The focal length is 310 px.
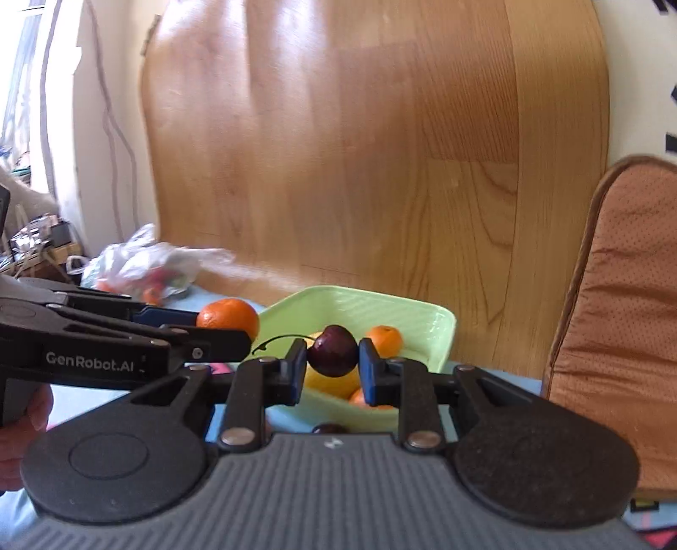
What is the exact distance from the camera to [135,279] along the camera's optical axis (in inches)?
16.20

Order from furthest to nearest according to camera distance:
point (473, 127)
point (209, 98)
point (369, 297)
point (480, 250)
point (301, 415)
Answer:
1. point (209, 98)
2. point (369, 297)
3. point (480, 250)
4. point (473, 127)
5. point (301, 415)

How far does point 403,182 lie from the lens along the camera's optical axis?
29.2 centimetres

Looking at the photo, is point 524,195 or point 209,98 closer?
point 524,195

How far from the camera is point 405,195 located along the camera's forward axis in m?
0.298

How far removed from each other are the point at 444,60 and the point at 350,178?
0.156 m

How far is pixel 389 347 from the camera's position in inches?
10.97

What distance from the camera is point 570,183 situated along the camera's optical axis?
204 mm

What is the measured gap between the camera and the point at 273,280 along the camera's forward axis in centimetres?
43.8

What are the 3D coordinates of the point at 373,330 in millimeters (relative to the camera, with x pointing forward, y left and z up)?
(293, -42, -55)

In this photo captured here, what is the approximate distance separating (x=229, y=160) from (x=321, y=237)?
0.186m

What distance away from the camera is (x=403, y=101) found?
0.252m

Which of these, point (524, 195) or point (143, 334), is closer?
point (143, 334)

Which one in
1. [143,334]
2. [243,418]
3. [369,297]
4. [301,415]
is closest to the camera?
[243,418]

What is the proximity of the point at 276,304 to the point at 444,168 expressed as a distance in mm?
205

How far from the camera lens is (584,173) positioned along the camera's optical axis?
193mm

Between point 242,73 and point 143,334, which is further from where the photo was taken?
point 242,73

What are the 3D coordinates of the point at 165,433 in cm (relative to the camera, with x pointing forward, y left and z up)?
(5.3, 3.4, -3.3)

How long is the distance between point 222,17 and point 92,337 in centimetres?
46.6

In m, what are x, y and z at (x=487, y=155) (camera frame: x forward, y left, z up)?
(0.235, -0.136, 0.100)

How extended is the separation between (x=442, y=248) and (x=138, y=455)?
30.5 cm

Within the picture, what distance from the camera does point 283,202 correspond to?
0.388 meters

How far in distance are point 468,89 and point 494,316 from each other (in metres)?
0.220
